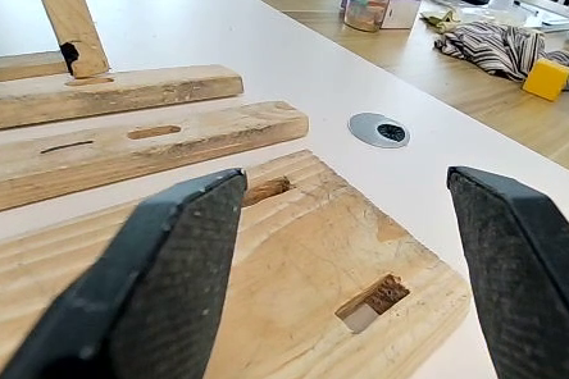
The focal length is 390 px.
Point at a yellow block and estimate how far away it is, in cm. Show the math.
Pixel: (547, 77)
Edge pixels: (531, 71), (564, 87)
Apparent size = sqrt((564 - 531)^2 + (87 - 71)^2) = 37 px
Physical size: about 4.9 cm
Distance = focal length * physical size / apparent size = 390 * 4.9 / 37 = 51.6 cm
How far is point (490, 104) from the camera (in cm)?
48.8
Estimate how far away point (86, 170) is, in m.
0.22
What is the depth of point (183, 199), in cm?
7.3
